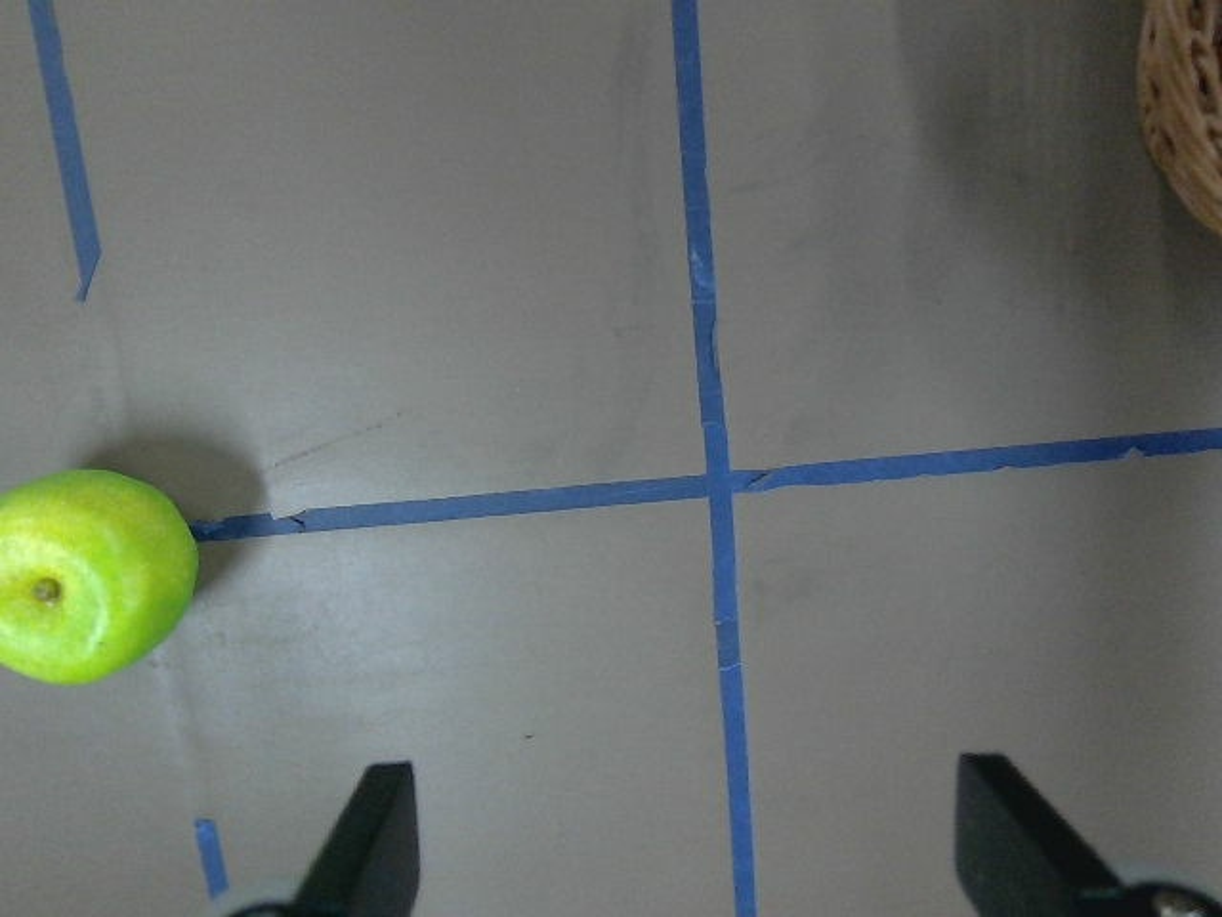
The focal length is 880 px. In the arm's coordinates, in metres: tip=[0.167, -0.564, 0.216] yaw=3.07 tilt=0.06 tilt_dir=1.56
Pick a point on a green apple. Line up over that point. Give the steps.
Green apple: at (100, 558)
Where the gripper would land: (643, 518)
Offset right in the image ~ -0.196 m
Offset up in the image ~ 0.002 m
Image right, in the arm's axes = (cos(yaw), sin(yaw)) = (cos(3.07), sin(3.07)) = (-0.997, 0.072)
Image up, in the arm's axes = (-sin(yaw), cos(yaw)) = (-0.072, -0.997)
Move = offset right * image right + offset up * image up = -0.196 * (-0.997, 0.072) + 0.002 * (-0.072, -0.997) = (0.195, -0.016) m
New position = tip + move = (0.167, -0.564) + (0.195, -0.016) = (0.362, -0.580) m
Length of the move = sqrt(0.195**2 + (-0.016)**2) = 0.196 m
Lined up before moving (within 0.02 m)? 0.196 >= 0.02, so no
